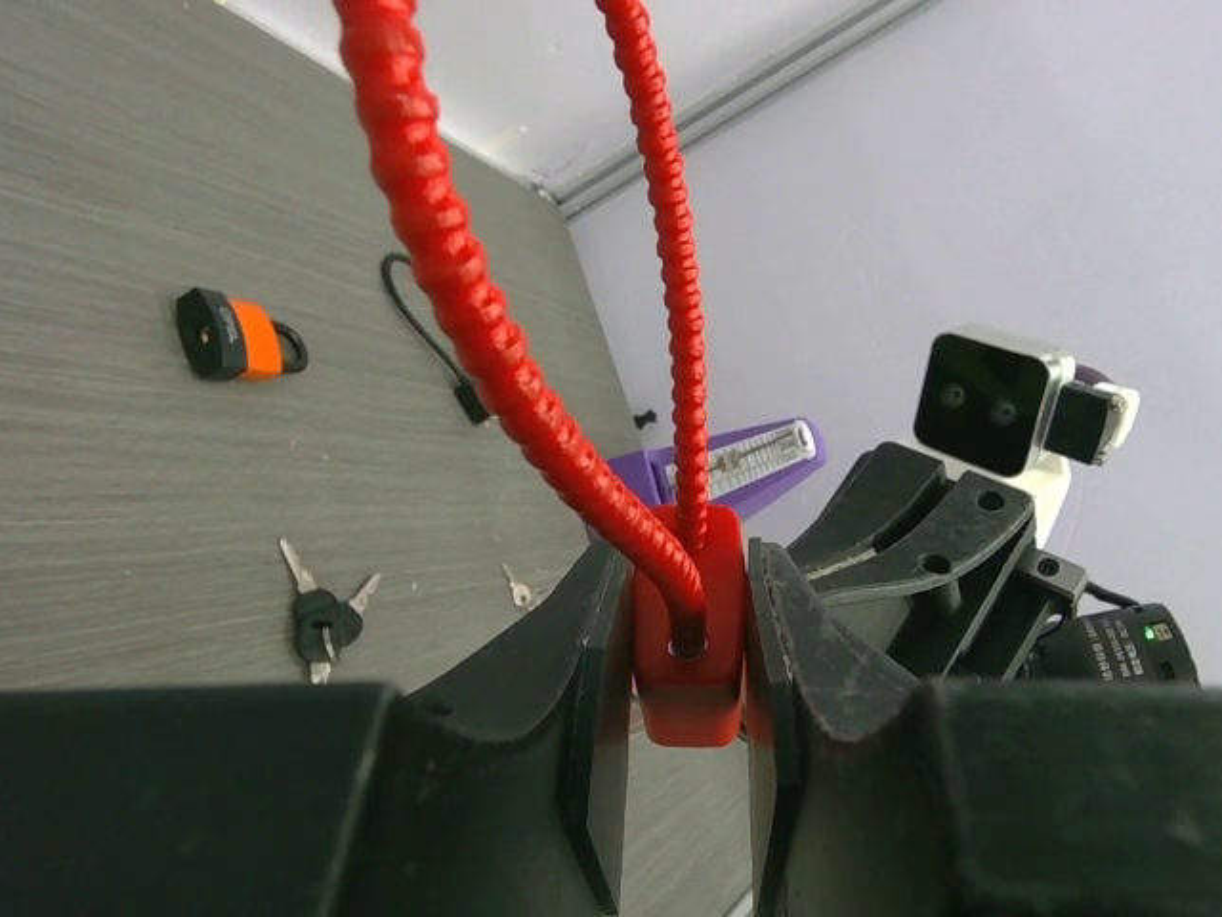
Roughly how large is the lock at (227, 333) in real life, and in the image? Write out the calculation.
Real size ≈ 6.5 cm
Opposite edges: (180, 333), (296, 333)
Apparent size = 296 - 180 = 116 px
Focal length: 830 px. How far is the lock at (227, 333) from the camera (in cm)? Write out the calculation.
Distance = focal length × real size / apparent size = 830 × 6.5 / 116 = 46.5 cm
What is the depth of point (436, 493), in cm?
54.7
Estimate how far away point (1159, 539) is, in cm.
71.3
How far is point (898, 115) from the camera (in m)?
0.823
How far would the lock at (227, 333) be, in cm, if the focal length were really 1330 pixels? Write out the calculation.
Distance = focal length × real size / apparent size = 1330 × 6.5 / 116 = 74.5 cm
